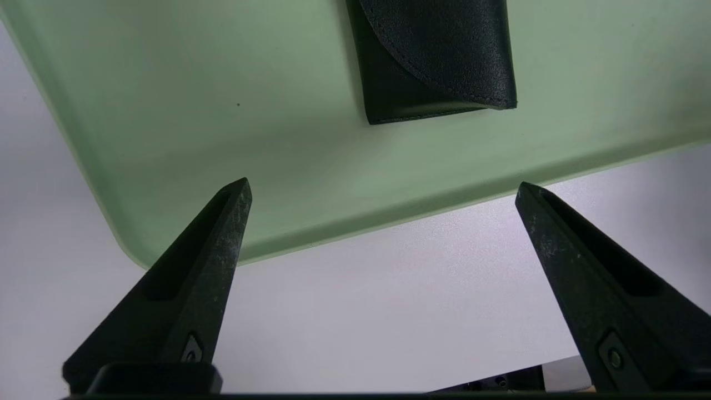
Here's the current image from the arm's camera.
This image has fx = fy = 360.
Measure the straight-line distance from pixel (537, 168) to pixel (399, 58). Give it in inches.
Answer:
about 4.4 in
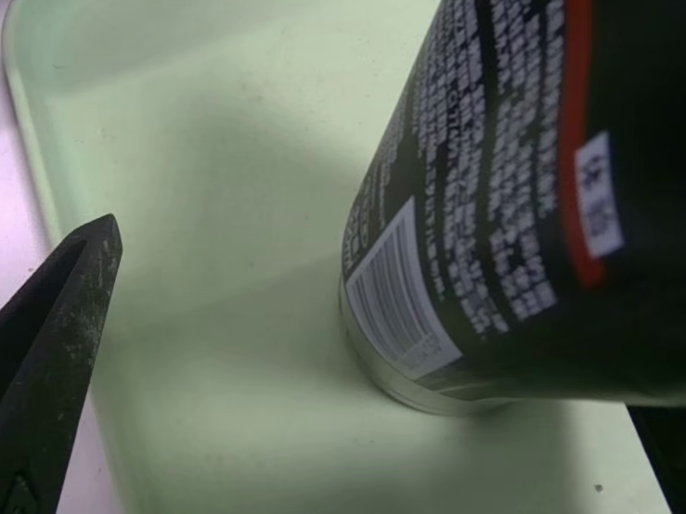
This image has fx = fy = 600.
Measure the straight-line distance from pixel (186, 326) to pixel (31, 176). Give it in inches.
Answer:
about 2.4 in
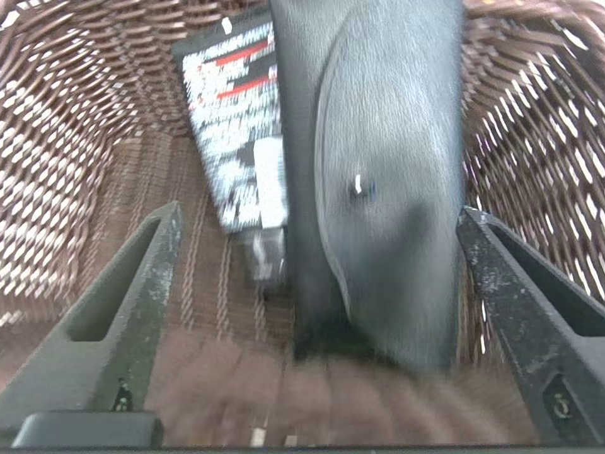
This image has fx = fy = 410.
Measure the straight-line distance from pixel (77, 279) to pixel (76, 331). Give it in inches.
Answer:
about 7.2 in
